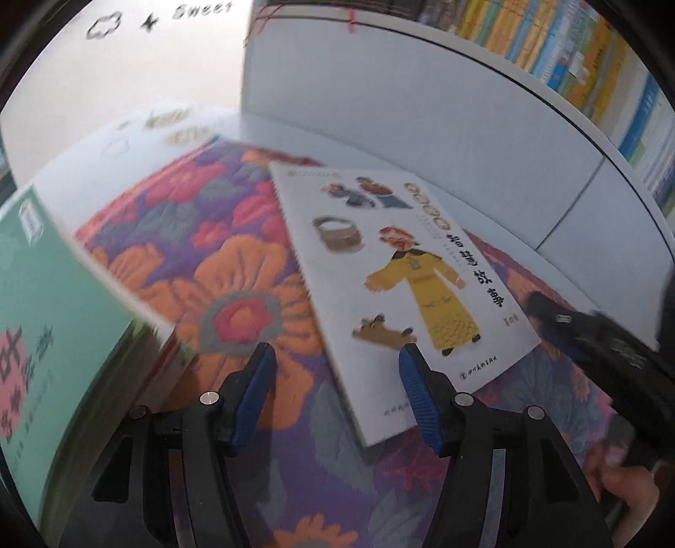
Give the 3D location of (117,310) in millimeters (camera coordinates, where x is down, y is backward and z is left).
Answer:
(10, -62, 71)

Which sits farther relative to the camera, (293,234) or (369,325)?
(293,234)

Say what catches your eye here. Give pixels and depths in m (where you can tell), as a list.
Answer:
- floral mat (236, 303): 0.137 m
- white picture book (400, 286): 0.164 m
- white cabinet (422, 113): 0.244 m
- green-covered book (50, 320)

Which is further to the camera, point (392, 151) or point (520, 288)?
point (392, 151)

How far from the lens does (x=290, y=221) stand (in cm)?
17.9

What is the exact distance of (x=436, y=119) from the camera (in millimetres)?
242

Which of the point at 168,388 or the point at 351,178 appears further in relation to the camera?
the point at 351,178

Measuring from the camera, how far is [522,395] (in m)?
0.14

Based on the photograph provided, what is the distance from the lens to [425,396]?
0.08 meters

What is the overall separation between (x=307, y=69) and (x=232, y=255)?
0.28m

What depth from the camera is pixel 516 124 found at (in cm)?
19.5

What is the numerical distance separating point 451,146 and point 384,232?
0.17 m

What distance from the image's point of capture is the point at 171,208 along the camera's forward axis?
0.555ft

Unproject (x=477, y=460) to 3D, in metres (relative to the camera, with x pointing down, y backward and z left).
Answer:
(0.048, -0.049, -0.038)

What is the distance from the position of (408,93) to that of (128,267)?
321 millimetres

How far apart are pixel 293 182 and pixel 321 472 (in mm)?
209

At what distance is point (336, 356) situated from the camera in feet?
0.42

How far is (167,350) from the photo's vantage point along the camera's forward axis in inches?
3.48
